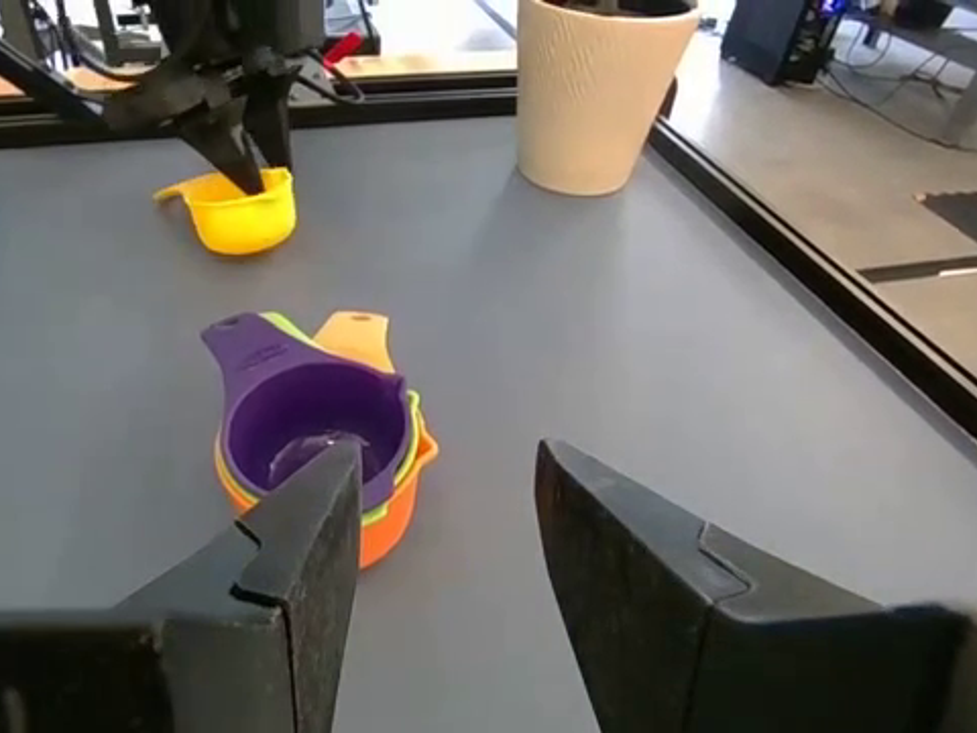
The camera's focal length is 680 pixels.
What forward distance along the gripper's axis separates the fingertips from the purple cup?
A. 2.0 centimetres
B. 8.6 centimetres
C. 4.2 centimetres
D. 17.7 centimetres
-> D
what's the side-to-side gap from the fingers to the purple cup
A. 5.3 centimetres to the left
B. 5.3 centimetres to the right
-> A
